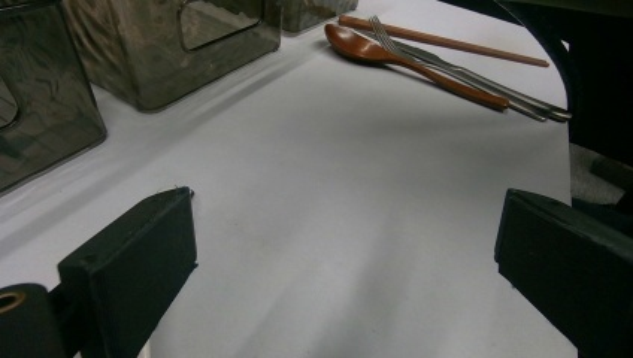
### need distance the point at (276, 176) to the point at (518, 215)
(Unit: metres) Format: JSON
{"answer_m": 0.135}

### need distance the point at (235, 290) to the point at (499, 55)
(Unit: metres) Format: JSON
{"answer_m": 0.391}

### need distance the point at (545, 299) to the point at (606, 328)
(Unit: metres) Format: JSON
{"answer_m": 0.012}

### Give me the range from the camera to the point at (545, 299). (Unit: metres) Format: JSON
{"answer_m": 0.073}

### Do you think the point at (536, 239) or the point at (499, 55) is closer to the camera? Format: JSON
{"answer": "point at (536, 239)"}

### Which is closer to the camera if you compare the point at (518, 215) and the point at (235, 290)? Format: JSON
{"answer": "point at (518, 215)"}

